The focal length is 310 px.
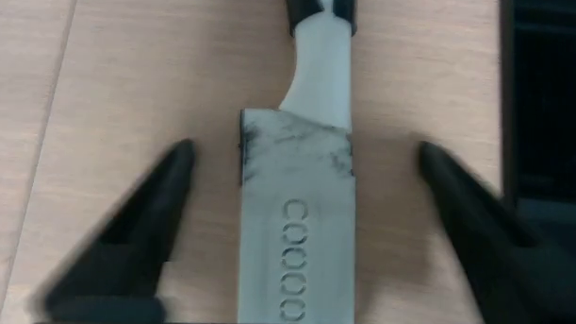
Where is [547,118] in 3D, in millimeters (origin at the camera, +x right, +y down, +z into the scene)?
(121, -20, 144)

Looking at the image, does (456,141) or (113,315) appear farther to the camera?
(456,141)

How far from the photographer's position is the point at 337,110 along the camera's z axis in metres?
0.129

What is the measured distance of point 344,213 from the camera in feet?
0.391

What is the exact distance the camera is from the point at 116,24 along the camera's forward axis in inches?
6.06

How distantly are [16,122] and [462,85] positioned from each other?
0.214 m

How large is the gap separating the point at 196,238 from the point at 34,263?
6.9 centimetres

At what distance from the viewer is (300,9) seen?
13.7cm

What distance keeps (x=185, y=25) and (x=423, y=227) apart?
0.150 m

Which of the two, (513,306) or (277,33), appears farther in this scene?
(277,33)

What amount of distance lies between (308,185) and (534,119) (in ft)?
0.373

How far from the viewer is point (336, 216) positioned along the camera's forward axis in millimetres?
119

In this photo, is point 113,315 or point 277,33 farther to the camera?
point 277,33

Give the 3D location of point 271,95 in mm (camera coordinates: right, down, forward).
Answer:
(-8, -31, 147)

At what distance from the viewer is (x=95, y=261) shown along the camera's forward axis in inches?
2.89

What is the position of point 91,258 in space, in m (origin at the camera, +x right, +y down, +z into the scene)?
(-0.048, 0.023, 0.074)

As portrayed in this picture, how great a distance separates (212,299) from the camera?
128 mm

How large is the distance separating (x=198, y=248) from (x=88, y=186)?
5.8 cm

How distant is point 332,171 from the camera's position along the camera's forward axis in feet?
0.400

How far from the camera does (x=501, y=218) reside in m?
0.088

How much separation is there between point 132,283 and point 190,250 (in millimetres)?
56
